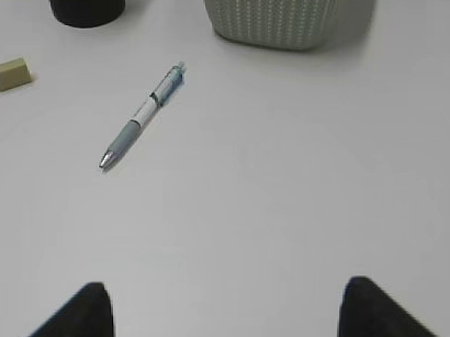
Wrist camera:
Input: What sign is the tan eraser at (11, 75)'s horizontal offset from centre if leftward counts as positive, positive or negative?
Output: positive
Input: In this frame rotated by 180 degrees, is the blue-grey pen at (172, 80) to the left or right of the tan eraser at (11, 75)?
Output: left
